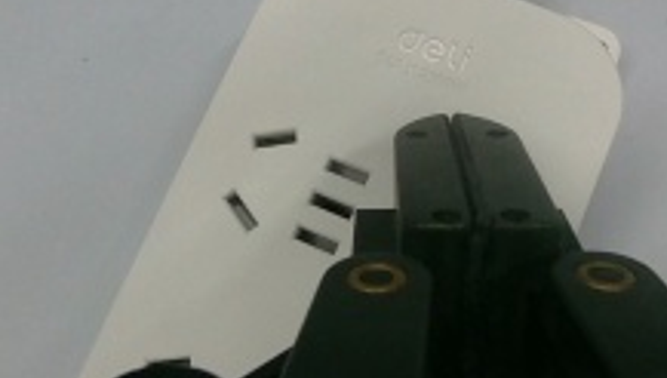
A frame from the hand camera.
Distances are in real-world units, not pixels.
Euclidean distance the spot at pixel 591,96 to the spot at pixel 622,130: 32 mm
the white power strip located at 259,253 z distance from camera: 120 mm
